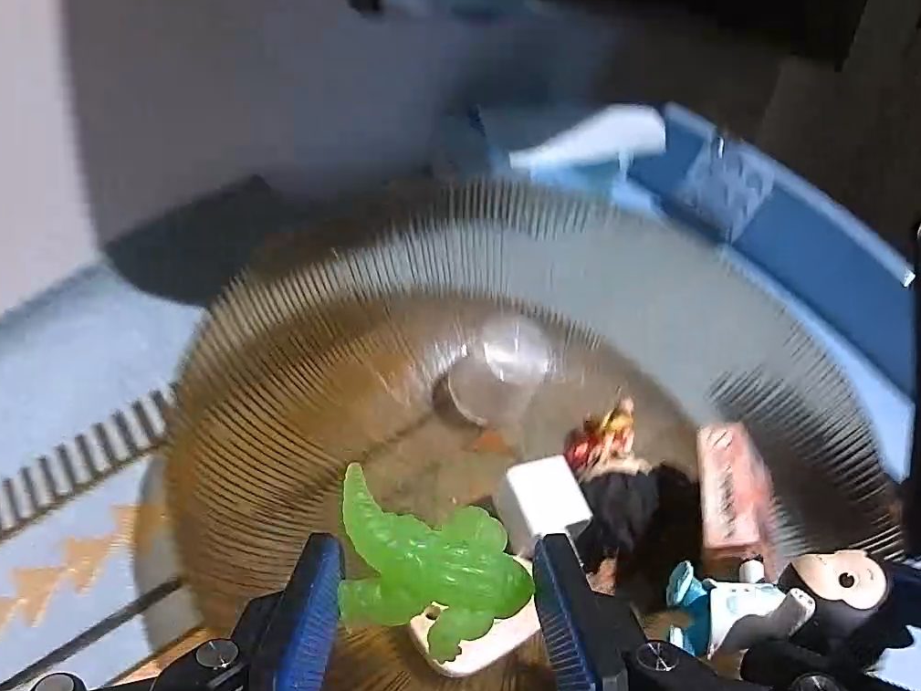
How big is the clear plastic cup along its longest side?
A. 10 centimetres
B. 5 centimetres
B

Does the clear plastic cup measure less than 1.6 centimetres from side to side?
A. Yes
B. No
B

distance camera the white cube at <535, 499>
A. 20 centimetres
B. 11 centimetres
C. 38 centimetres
A

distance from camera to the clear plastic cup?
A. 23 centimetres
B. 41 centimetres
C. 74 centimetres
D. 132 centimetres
A

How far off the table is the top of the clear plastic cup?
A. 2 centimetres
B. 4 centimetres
B

